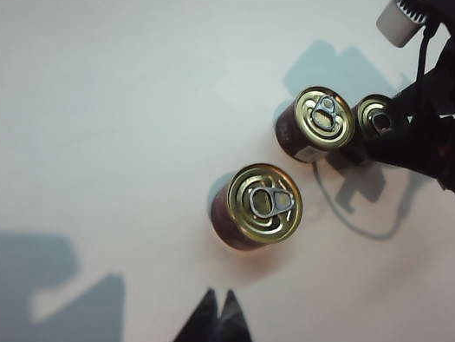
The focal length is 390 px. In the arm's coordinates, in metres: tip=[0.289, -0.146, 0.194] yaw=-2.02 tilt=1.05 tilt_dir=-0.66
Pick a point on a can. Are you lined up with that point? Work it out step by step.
Can: pixel (256, 209)
Spot straight below the gripper: (141, 339)
Gap right in the picture ~ 0.056 m
Gap up in the picture ~ 0.075 m
Picture right, in the arm's axes = (cos(yaw), sin(yaw)) = (cos(-2.02), sin(-2.02)) = (-0.434, -0.901)
Picture up, in the arm's axes = (-sin(yaw), cos(yaw)) = (0.901, -0.434)
Move = gap right * picture right + gap up * picture up = 0.056 * (-0.434, -0.901) + 0.075 * (0.901, -0.434) = (0.043, -0.083) m
Goal = tip + move = (0.289, -0.146) + (0.043, -0.083) = (0.332, -0.229) m
Distance to move = sqrt(0.043**2 + (-0.083)**2) = 0.093 m
Lined up (within 0.02 m)? 0.093 >= 0.02, so no
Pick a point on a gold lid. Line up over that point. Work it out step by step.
Gold lid: pixel (322, 114)
Spot straight below the gripper: (141, 339)
Gap right in the picture ~ 0.107 m
Gap up in the picture ~ 0.159 m
Picture right, in the arm's axes = (cos(yaw), sin(yaw)) = (cos(-2.02), sin(-2.02)) = (-0.434, -0.901)
Picture up, in the arm's axes = (-sin(yaw), cos(yaw)) = (0.901, -0.434)
Move = gap right * picture right + gap up * picture up = 0.107 * (-0.434, -0.901) + 0.159 * (0.901, -0.434) = (0.097, -0.165) m
Goal = tip + move = (0.289, -0.146) + (0.097, -0.165) = (0.386, -0.311) m
Distance to move = sqrt(0.097**2 + (-0.165)**2) = 0.191 m
Lined up before moving (within 0.02 m)? 0.191 >= 0.02, so no
